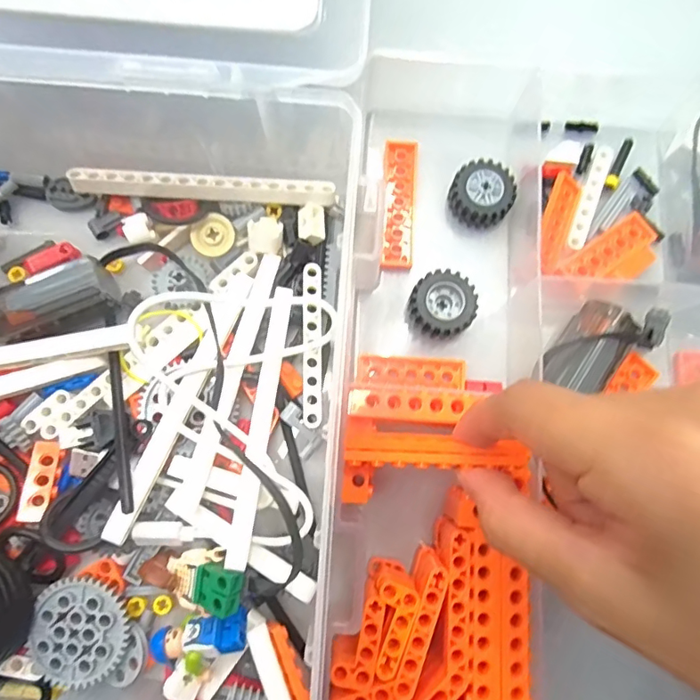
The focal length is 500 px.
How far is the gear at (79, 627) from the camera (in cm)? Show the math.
Edge pixels: (78, 578), (78, 690)
Physical size ≈ 4.3 cm
Size in pixels = 690 - 578 = 112 px
Depth = focal length × physical size / size in pixels = 500 × 4.3 / 112 = 19.2 cm
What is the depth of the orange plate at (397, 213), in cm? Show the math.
Edge pixels: (401, 140), (394, 270)
Physical size ≈ 6.3 cm
Size in pixels = √((401 - 394)² + (270 - 140)²) = 130 px
Depth = focal length × physical size / size in pixels = 500 × 6.3 / 130 = 24.2 cm
